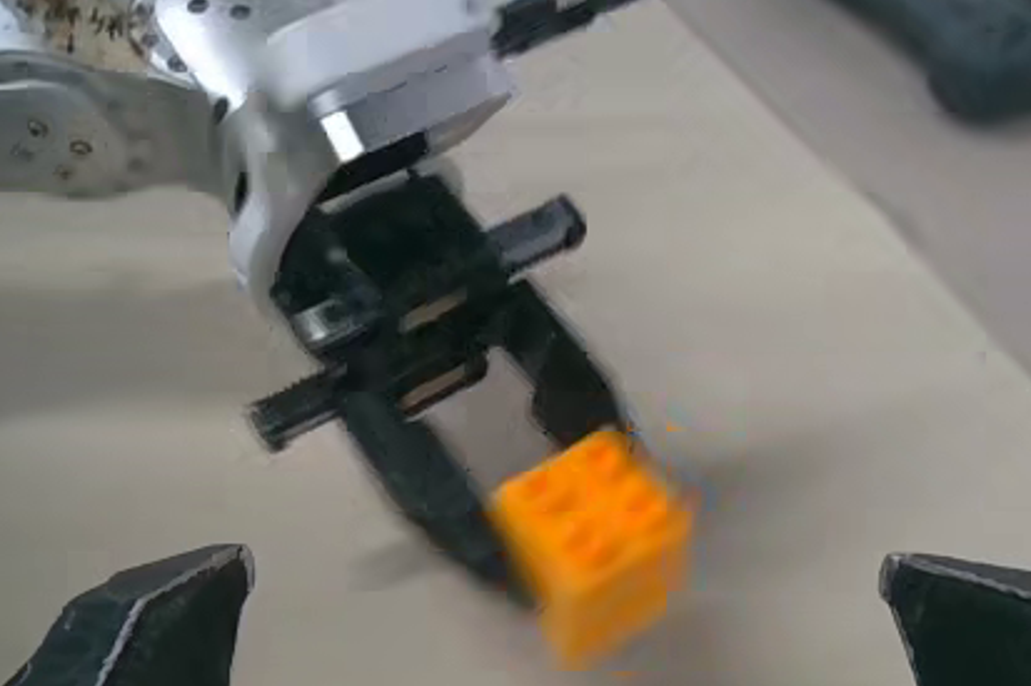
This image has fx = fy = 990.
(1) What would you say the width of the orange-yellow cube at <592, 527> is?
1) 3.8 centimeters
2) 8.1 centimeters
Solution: 1)
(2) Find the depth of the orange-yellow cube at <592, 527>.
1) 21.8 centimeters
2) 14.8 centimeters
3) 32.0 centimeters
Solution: 1)
